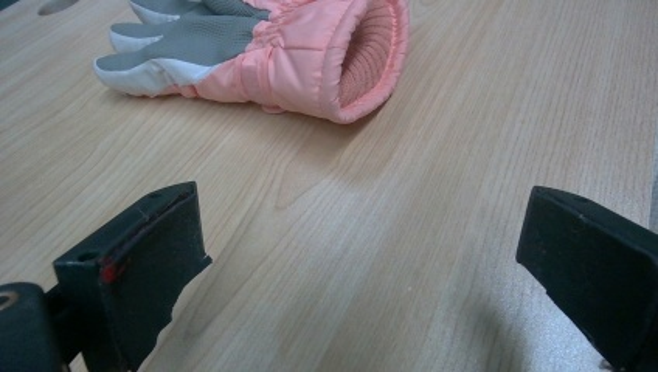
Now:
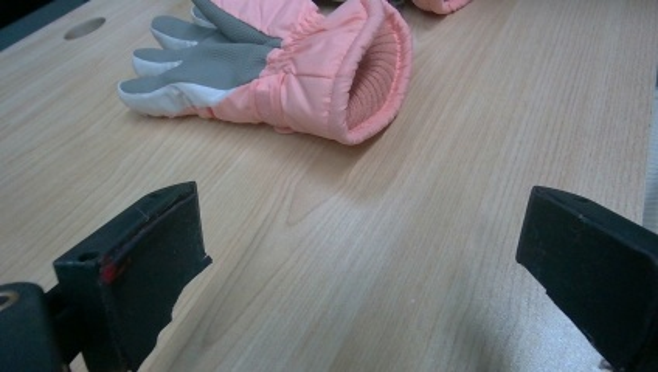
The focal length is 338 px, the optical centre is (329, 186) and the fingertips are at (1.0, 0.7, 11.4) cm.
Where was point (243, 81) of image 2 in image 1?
[229, 56]
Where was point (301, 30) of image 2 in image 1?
[290, 2]
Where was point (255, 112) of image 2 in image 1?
[241, 89]
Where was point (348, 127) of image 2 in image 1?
[340, 105]
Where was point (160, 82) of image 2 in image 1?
[140, 59]
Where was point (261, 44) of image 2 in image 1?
[247, 16]
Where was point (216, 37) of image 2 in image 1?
[199, 10]
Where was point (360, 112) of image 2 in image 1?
[354, 89]
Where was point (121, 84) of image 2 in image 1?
[98, 61]
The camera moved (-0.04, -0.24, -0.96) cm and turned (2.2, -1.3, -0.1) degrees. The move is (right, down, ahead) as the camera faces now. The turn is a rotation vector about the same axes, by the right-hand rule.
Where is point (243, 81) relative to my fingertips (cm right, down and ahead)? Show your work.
Match in image 1: (229, 56)
Lens distortion: small
Without the rotation = (229, 56) rotated by (-2.2, 1.3, 0.1) degrees = (239, 71)
Disparity in y = 71 − 81 = -10 px
Pixels from centre = 71 − 186 = -115 px
Depth = (focal length × move down − pixels from centre × move ahead) / disparity = (338 × (-0.24) − (-115) × (-0.96)) / (-10) = (-81.12 − 110.4) / (-10) = -191.52 / (-10) = 19.2 cm
Right of the camera = (x − centre x) × depth / focal length = (243 − 329) × 19.2 / 338 = -4.9 cm
Down from the camera = (y − centre y) × depth / focal length = (81 − 186) × 19.2 / 338 = -6.0 cm
From the fingertips = (right, down, depth) − fingertips = (-4.9, -6.0, 19.2) − (1.0, 0.7, 11.4) = (-5.9, -6.7, 7.8) cm
Would the fingertips close on that exact spot? no
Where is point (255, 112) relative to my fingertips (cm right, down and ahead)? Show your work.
Match in image 1: (241, 89)
Lens distortion: small
Without the rotation = (241, 89) rotated by (-2.2, 1.3, 0.1) degrees = (250, 103)
Disparity in y = 103 − 112 = -9 px, too small to triangulate
Depth ≈ 19.2 cm
Right of the camera = (x − centre x) × depth / focal length = (255 − 329) × 19.2 / 338 = -4.2 cm
Down from the camera = (y − centre y) × depth / focal length = (112 − 186) × 19.2 / 338 = -4.2 cm
From the fingertips = (right, down, depth) − fingertips = (-4.2, -4.2, 19.2) − (1.0, 0.7, 11.4) = (-5.2, -4.9, 7.8) cm
Would the fingertips close on that exact spot? no
